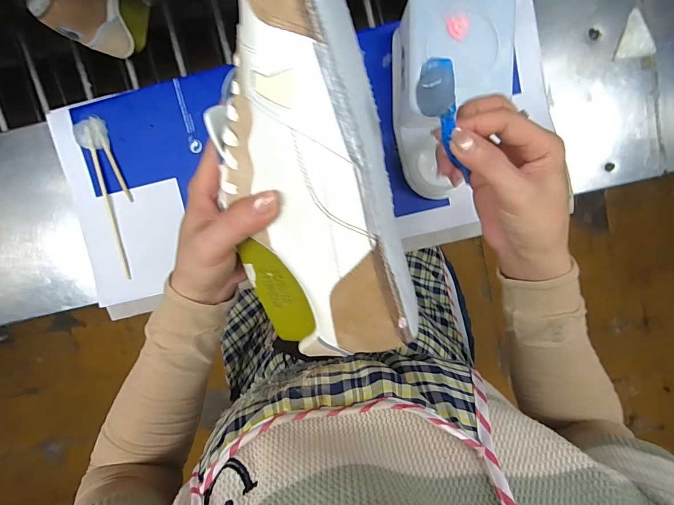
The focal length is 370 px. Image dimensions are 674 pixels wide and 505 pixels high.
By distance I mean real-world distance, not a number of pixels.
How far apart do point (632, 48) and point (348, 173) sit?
447mm

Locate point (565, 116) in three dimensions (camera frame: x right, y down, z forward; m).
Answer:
(0.273, -0.162, 0.443)

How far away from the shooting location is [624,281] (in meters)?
1.249

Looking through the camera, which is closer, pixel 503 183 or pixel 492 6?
pixel 503 183

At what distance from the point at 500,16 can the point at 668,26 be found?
26.5 centimetres

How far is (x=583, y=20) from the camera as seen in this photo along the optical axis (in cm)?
43.1

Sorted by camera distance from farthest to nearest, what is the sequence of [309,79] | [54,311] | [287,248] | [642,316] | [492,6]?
1. [642,316]
2. [54,311]
3. [492,6]
4. [287,248]
5. [309,79]

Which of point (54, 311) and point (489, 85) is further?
point (54, 311)

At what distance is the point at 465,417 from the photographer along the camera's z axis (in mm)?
229

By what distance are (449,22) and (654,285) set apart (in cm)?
140.3

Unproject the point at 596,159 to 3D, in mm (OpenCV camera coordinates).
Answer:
(317, -114, 453)

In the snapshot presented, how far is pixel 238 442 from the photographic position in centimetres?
22.6

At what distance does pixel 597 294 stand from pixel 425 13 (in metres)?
1.273

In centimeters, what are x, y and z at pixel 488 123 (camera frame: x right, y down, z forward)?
(10.0, -8.5, 24.5)

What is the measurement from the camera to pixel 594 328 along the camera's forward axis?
129.2 cm

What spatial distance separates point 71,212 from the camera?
47.7cm

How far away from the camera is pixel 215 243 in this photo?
0.760ft

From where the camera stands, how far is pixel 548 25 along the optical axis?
0.432 meters

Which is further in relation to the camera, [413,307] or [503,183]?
[413,307]

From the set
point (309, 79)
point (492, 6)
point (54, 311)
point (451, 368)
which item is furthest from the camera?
point (54, 311)

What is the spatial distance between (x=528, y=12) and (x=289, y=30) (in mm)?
392

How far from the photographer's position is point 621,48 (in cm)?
43.3

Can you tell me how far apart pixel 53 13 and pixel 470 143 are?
0.441m
